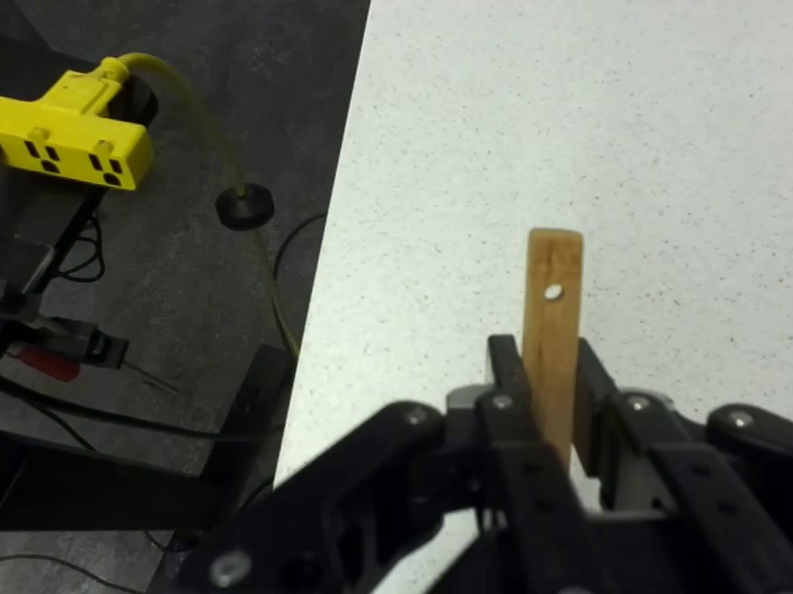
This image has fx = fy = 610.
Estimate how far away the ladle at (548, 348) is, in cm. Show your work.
Actual size ~ 1.3 cm
Endpoints: (522, 347), (577, 350)
Size in pixels = sqrt((577 - 522)**2 + (350 - 347)**2) = 55 px
Depth = focal length * actual size / size in pixels = 610 * 1.3 / 55 = 14.4 cm
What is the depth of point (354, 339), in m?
0.356
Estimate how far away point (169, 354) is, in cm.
121.4
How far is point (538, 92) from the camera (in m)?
0.421
